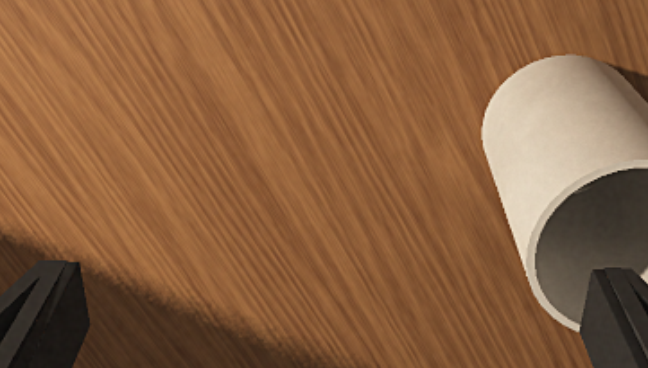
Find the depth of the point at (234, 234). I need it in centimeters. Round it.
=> 39
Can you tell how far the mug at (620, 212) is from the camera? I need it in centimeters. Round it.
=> 34
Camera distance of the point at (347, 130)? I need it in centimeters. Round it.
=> 36
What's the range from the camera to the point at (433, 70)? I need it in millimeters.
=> 348
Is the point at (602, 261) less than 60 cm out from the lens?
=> Yes
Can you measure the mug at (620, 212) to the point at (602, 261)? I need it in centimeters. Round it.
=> 3
